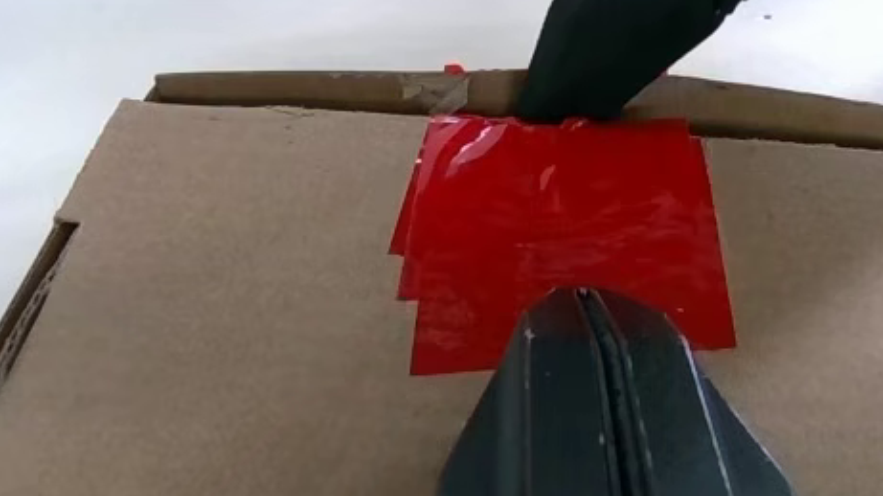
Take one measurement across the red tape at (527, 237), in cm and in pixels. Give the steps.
Real span ~ 4.9 cm
Edges: (391, 250), (715, 220)
Span in the image = sqrt((715 - 391)**2 + (250 - 220)**2) = 325 px
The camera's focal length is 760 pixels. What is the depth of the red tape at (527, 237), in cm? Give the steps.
Depth = focal length * real span / span in the image = 760 * 4.9 / 325 = 11.5 cm
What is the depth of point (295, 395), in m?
0.10
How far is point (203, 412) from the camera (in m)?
0.09
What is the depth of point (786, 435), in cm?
9.5
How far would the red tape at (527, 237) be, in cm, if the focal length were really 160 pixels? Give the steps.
Depth = focal length * real span / span in the image = 160 * 4.9 / 325 = 2.4 cm
